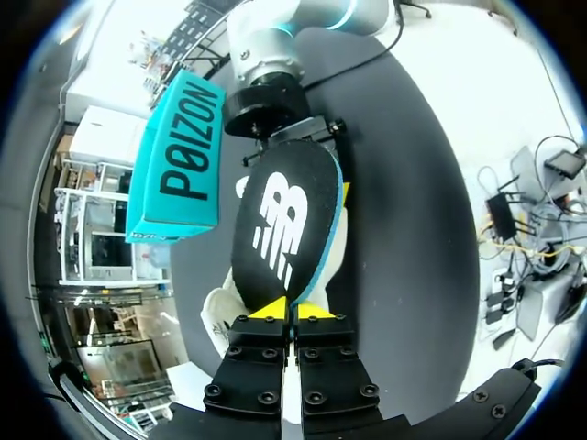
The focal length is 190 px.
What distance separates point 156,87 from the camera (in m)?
1.88

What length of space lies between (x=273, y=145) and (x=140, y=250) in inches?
117.89

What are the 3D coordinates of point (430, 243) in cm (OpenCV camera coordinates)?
(14.7, 2.0, 17.0)

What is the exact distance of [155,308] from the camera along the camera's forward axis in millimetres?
2861

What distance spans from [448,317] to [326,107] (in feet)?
1.07

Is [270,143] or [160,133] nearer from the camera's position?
[270,143]

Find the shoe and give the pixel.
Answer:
[225, 316]

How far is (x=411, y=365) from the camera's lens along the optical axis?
0.515 feet

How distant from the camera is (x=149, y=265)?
225.9 centimetres

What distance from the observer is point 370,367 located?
7.30 inches

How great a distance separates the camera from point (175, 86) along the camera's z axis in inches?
11.55

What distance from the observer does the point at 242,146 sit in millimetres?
350

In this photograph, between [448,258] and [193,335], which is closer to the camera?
[448,258]

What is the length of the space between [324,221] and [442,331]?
7.90 inches

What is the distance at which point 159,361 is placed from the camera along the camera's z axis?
3.10 metres

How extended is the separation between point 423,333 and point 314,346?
0.585ft

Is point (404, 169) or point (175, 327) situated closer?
point (404, 169)

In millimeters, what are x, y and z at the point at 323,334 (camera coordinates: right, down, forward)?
(13, 47, 73)
